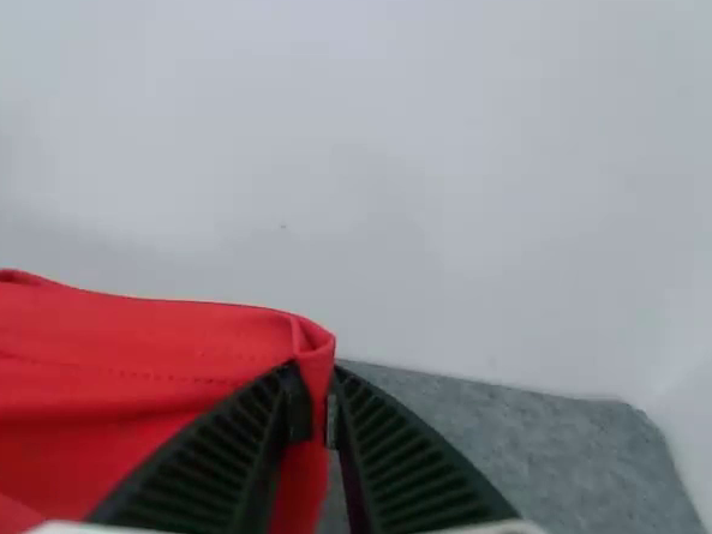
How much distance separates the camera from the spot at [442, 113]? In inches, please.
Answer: The depth is 14.1 inches.
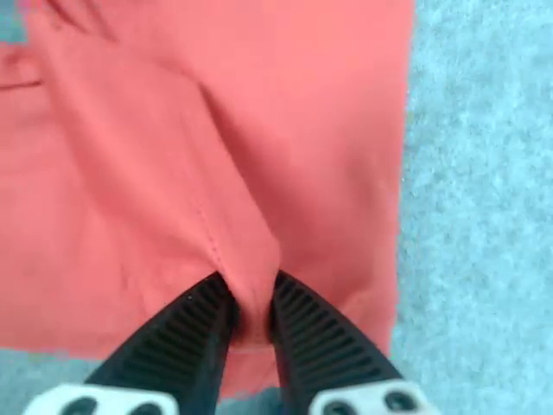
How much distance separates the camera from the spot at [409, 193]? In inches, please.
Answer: The depth is 7.9 inches.
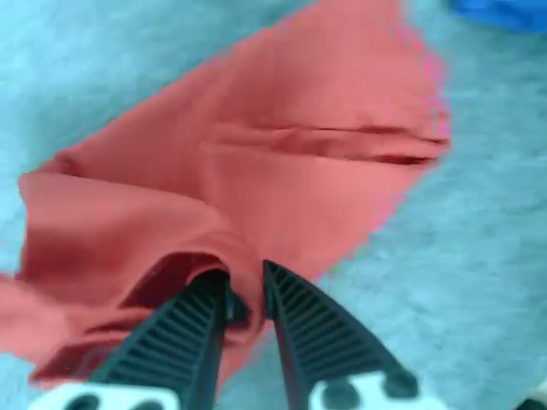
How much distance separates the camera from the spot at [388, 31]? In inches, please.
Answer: The depth is 6.9 inches.
